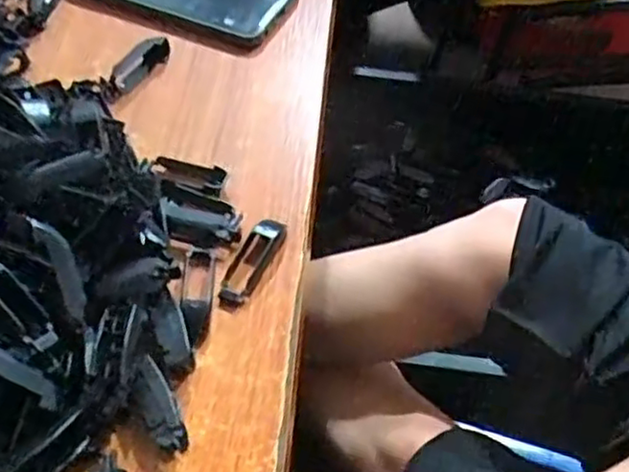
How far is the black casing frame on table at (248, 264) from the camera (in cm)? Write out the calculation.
Edge pixels: (276, 221), (224, 306)
Actual span ≈ 5.6 cm
Span in pixels = √((276 − 224)² + (306 − 221)²) = 100 px
Focal length ≈ 670 px
Distance from the camera = focal length × actual span / span in pixels = 670 × 5.6 / 100 = 37.5 cm
